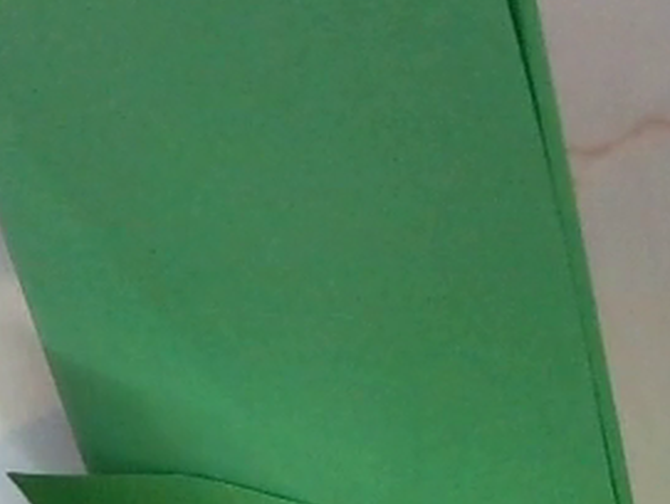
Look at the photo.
**Question:** If I'm looking through this camera, how far away is the green paper sheet at column 263, row 100?
**Answer:** 87 millimeters from the camera.

**Question:** From this vantage point, how far off is the surface at column 621, row 203?
**Answer:** About 61 millimeters.

**Question:** what is distance of the surface at column 419, row 179 to the camera
**Answer:** Looks like 74 millimeters.

**Question:** Let me know the depth of the surface at column 424, row 475.
**Answer:** Roughly 86 millimeters.

**Question:** Do you think the surface at column 255, row 475 or the surface at column 384, row 201 is closer to the camera?
**Answer:** The surface at column 384, row 201 is closest.

**Question:** Distance of the green paper sheet at column 263, row 100 relative to the surface at column 419, row 179?
**Answer:** That's roughly 20 millimeters.

